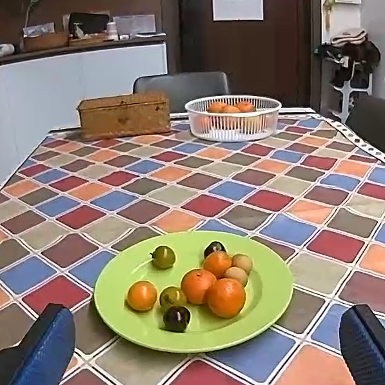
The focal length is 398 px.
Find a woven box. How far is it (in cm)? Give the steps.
Location: (122, 113)
Endpoints: (80, 120), (168, 111)
Size in the image = √((168 − 80)² + (120 − 111)²) = 88 px
True size ≈ 24.7 cm
Depth = focal length × true size ÷ size in the image = 398 × 24.7 ÷ 88 = 111.7 cm
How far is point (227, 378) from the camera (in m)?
0.33
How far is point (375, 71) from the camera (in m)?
2.15
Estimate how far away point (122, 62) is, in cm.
195.5
